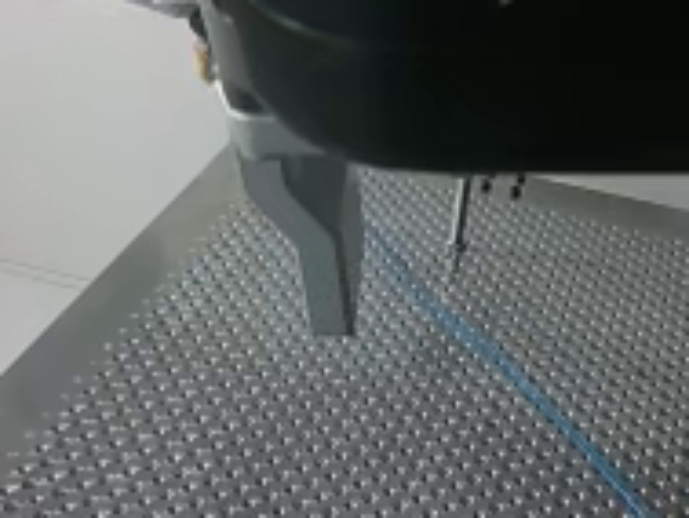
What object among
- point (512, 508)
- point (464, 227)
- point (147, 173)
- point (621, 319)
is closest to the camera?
point (512, 508)

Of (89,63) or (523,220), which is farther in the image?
(89,63)

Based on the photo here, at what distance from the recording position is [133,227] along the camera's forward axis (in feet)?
6.25

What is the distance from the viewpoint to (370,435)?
762mm

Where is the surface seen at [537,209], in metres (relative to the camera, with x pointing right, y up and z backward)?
(0.182, 0.047, -1.034)

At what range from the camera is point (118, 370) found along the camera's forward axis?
2.638ft

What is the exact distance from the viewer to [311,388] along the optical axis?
31.50 inches

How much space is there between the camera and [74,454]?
2.410 ft

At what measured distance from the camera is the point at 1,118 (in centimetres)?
186.7

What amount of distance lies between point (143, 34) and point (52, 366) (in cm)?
97.6

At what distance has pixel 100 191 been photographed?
1886 millimetres

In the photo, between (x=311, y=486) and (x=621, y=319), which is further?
(x=621, y=319)

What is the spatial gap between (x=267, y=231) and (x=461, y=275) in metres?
0.17

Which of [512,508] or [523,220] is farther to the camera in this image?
[523,220]

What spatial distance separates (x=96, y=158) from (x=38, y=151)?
104 mm

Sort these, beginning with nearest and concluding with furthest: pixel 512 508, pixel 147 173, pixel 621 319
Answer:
1. pixel 512 508
2. pixel 621 319
3. pixel 147 173

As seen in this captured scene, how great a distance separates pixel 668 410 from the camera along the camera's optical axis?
0.80 m

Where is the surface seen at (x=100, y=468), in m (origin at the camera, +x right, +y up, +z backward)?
(-0.153, -0.133, -0.723)

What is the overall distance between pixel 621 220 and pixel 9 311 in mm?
1266

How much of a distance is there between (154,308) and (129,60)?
93.3 cm

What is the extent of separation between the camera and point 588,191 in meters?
1.07

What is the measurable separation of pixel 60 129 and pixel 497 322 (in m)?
1.15

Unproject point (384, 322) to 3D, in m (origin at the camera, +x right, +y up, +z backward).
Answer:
(0.031, -0.050, -0.869)
